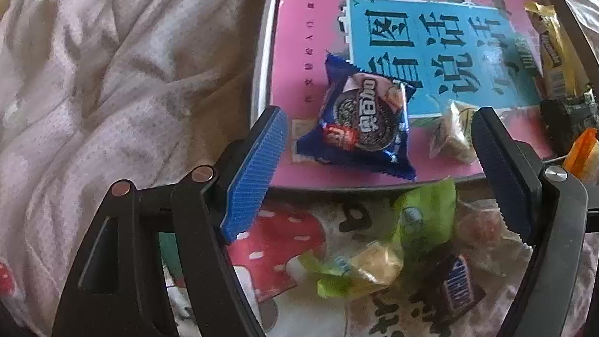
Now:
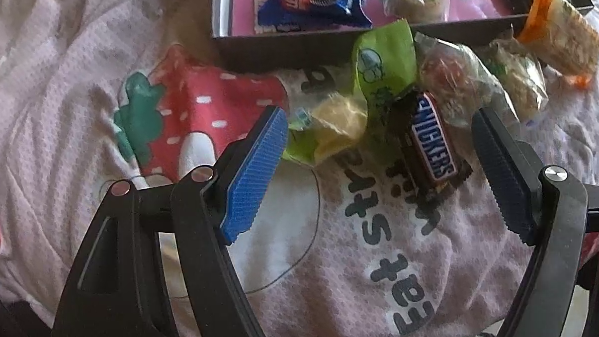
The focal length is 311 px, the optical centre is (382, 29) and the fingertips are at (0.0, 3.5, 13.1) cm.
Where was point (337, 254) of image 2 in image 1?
out of view
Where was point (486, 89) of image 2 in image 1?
[515, 245]
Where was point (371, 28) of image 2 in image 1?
[417, 184]
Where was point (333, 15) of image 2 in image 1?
[377, 160]
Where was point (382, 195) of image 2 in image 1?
[403, 317]
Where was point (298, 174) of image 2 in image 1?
[330, 302]
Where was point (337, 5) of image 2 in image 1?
[383, 152]
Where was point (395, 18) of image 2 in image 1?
[441, 171]
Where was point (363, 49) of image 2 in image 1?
[407, 207]
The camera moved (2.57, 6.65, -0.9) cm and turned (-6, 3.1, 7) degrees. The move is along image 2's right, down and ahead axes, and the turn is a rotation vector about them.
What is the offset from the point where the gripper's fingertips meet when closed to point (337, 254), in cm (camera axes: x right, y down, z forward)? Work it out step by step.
In image 1: out of view, so can't triangulate
Depth by eye ≈ 12.8 cm
Right of the camera ≈ -2.3 cm
Down from the camera ≈ 11.6 cm
Offset = (right, down, depth) − fingertips = (-2.3, 11.6, 12.8) − (0.0, 3.5, 13.1) = (-2.3, 8.1, -0.3) cm
Between the fingers? no
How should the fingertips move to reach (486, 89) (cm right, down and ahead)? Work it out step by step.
In image 1: (515, 245)
Lens distortion: too large to triangulate
Depth by eye ≈ 15.7 cm
Right of the camera ≈ 5.5 cm
Down from the camera ≈ 3.2 cm
Offset = (right, down, depth) − fingertips = (5.5, 3.2, 15.7) − (0.0, 3.5, 13.1) = (5.5, -0.3, 2.6) cm
Between the fingers? no
